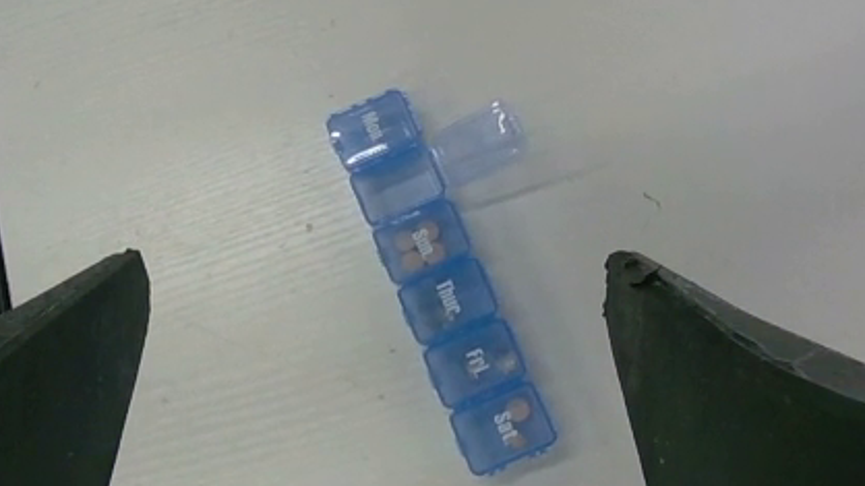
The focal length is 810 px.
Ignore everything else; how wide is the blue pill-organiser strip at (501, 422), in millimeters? 38
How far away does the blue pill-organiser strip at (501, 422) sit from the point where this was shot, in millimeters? 328
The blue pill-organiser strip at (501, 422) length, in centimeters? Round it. 17
